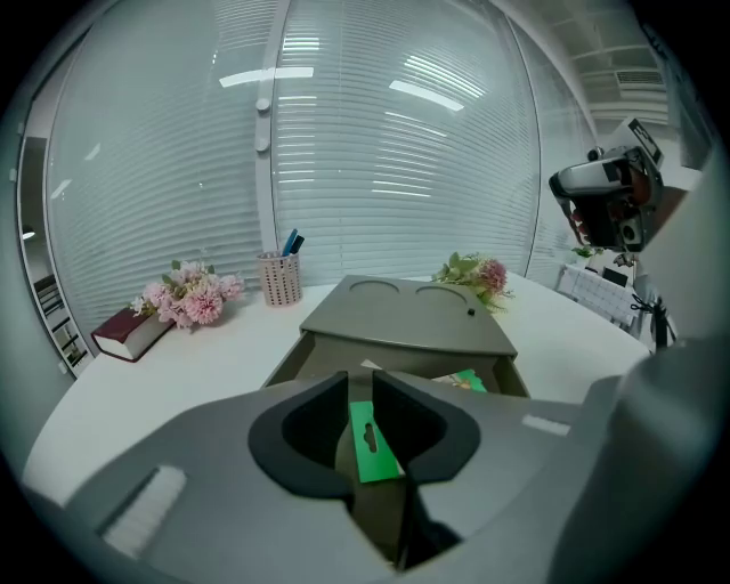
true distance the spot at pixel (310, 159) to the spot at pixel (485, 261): 442 mm
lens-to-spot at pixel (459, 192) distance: 459 mm
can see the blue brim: No
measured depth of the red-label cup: Not in this picture
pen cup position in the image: (278, 281)
